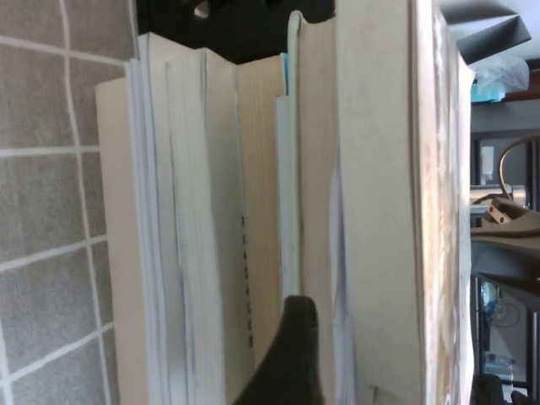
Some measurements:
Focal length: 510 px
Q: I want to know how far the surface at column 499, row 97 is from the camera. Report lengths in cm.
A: 197.9 cm
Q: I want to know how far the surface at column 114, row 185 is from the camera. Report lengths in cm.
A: 22.6 cm
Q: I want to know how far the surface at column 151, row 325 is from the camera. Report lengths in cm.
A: 19.9 cm
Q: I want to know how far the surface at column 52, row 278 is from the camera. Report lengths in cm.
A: 20.5 cm
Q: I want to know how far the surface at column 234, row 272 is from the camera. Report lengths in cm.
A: 21.5 cm
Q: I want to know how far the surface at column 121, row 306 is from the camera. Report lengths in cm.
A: 23.1 cm
